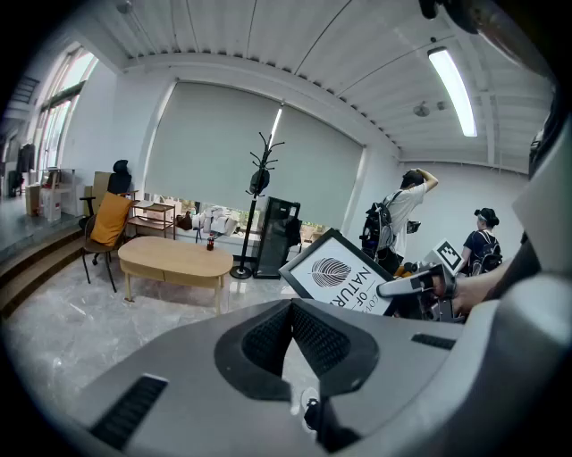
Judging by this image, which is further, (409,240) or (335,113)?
(409,240)

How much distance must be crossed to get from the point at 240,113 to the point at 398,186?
10.992 feet

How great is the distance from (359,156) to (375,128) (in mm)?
626

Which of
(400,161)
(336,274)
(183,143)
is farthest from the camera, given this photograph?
(400,161)

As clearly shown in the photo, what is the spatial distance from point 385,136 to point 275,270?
3209 millimetres

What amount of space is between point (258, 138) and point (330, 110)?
1.238 meters

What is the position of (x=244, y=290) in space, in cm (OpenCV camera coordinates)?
(-49.4, 68.4, 141.4)

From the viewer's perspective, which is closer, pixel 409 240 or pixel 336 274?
pixel 336 274

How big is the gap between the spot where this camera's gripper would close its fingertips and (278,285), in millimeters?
1711

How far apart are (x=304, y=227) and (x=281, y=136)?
1576 millimetres

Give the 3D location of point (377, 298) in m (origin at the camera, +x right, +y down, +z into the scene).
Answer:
(0.161, 0.123, 0.202)

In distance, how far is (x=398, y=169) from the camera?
96.16 inches

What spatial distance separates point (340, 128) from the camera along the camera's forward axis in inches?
78.52

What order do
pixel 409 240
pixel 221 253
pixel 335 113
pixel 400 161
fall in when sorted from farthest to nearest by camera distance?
pixel 400 161, pixel 409 240, pixel 335 113, pixel 221 253

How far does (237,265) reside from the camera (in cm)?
183.0

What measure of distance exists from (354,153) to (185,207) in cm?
321.9

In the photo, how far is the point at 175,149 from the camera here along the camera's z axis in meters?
1.437

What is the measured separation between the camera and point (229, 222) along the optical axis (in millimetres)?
1787

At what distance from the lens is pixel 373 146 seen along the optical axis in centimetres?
211.7

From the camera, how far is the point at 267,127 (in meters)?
1.740

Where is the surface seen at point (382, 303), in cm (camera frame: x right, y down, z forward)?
(16.8, 13.1, 19.6)

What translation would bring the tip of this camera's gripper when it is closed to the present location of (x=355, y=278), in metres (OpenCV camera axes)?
(0.118, 0.037, 0.122)

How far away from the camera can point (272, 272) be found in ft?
5.701

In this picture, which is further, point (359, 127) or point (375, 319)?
point (359, 127)

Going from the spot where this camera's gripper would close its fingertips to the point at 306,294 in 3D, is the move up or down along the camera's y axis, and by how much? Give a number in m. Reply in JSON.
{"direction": "down", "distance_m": 0.067}

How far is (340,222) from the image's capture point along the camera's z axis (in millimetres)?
2599

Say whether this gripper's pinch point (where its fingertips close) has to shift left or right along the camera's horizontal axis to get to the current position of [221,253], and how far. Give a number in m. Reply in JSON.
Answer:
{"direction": "left", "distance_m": 0.640}
